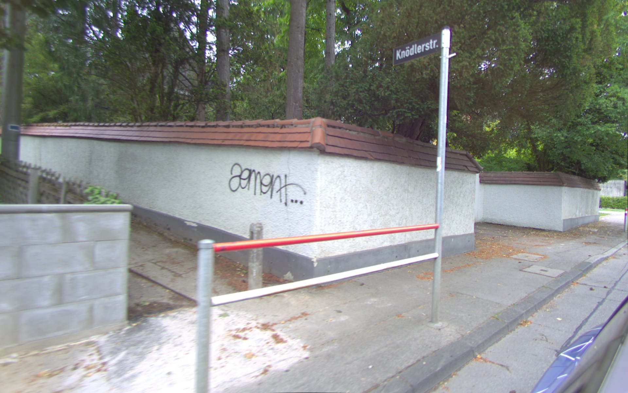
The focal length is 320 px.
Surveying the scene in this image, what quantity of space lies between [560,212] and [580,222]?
103 inches

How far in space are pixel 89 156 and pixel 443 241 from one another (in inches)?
370

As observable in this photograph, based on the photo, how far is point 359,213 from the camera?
496cm

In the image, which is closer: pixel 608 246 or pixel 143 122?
pixel 143 122

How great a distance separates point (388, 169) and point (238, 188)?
8.19ft

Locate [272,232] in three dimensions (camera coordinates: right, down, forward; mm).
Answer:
(-564, 571, 4878)

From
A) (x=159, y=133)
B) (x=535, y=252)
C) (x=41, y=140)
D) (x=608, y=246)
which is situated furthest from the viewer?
(x=41, y=140)

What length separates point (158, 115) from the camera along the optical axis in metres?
7.55

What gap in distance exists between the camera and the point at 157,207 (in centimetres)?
690

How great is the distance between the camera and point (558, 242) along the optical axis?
9619mm

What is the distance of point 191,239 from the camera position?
20.0 ft

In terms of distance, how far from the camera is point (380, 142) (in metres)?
5.32

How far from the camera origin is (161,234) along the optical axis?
21.1ft

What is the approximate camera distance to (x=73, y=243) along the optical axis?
9.12 ft

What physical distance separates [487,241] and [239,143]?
24.0ft

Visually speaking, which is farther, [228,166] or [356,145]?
[228,166]

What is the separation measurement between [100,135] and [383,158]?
735cm

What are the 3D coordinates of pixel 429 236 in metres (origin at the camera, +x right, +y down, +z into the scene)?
(2.34, 0.83, 6.37)

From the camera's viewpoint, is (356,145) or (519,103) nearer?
(356,145)

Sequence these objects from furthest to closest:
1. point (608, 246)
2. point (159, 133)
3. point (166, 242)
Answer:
point (608, 246)
point (159, 133)
point (166, 242)

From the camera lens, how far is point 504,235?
33.8 feet

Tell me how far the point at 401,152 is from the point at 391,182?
560 millimetres

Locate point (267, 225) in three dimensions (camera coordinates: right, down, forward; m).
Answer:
(-0.64, 0.47, 4.95)
